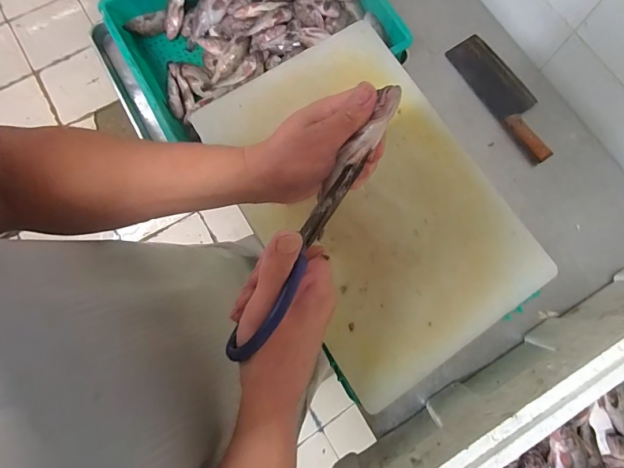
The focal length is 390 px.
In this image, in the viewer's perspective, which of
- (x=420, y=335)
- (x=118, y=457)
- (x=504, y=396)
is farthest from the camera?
(x=420, y=335)

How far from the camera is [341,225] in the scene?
0.669m

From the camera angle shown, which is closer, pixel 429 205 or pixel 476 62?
pixel 429 205

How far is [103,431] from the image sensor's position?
271 millimetres

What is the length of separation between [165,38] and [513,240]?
2.674 ft

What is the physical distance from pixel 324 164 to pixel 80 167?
0.215 metres

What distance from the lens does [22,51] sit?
181.3cm

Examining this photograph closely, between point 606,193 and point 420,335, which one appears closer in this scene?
point 420,335

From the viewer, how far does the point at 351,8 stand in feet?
2.590

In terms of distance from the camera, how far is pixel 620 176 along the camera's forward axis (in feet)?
2.427

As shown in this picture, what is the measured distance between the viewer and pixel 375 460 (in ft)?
2.088

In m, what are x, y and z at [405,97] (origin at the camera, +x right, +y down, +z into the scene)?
(0.173, -0.250, 0.677)

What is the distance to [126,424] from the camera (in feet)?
0.933

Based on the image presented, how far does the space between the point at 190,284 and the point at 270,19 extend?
578mm

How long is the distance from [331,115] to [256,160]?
0.251ft

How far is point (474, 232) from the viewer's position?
2.057 feet

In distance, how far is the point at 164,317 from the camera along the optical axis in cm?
37.3

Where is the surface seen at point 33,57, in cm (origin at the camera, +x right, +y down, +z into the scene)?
(-122.8, -79.4, 180.8)

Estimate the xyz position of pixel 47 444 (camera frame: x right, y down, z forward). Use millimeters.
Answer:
(-140, 111, 241)

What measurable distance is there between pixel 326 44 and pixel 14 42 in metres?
1.837

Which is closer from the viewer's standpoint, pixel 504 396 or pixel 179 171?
pixel 179 171

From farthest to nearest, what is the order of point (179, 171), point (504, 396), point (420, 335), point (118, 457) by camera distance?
point (420, 335) → point (504, 396) → point (179, 171) → point (118, 457)

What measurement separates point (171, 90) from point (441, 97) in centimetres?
57.2
